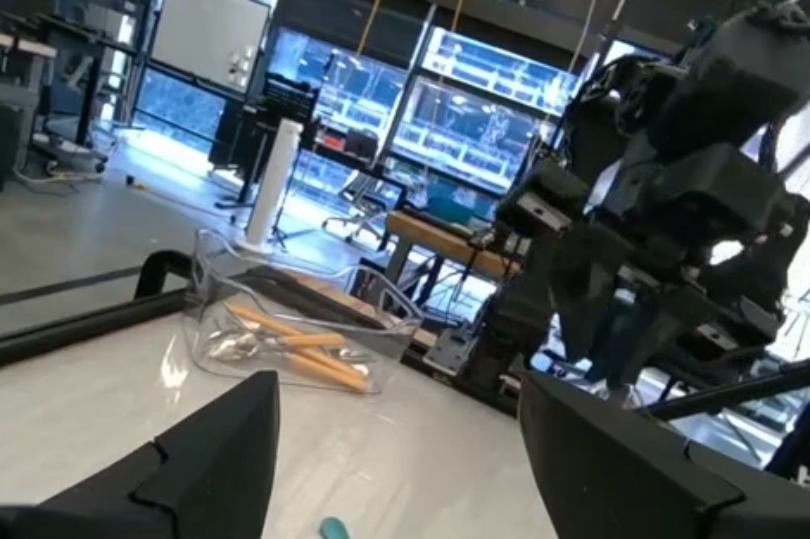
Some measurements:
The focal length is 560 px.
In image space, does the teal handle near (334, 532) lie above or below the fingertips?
The teal handle near (334, 532) appears below the fingertips in the picture.

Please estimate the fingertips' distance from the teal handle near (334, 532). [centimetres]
Looks like 35 cm.

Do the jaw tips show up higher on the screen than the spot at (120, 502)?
Yes.

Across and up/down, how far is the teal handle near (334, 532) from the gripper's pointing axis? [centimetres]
Move 2 cm left and 25 cm down.

